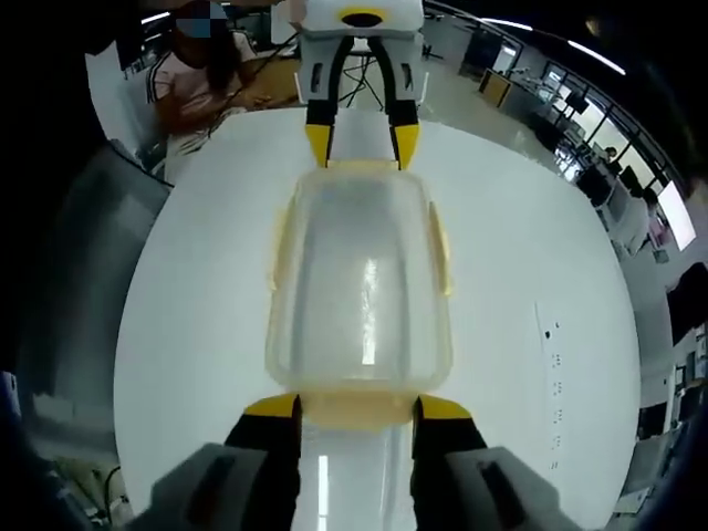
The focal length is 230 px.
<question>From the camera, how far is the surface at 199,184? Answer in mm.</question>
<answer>288 millimetres</answer>
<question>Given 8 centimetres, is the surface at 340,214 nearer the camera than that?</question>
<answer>nope</answer>
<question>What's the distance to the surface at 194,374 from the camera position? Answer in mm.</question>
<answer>186 millimetres</answer>
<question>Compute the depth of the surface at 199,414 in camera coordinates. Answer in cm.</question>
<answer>17.0 centimetres</answer>
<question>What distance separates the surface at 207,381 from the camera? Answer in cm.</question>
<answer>18.6 centimetres</answer>
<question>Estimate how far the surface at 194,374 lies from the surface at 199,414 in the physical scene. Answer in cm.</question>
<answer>4.3 centimetres</answer>
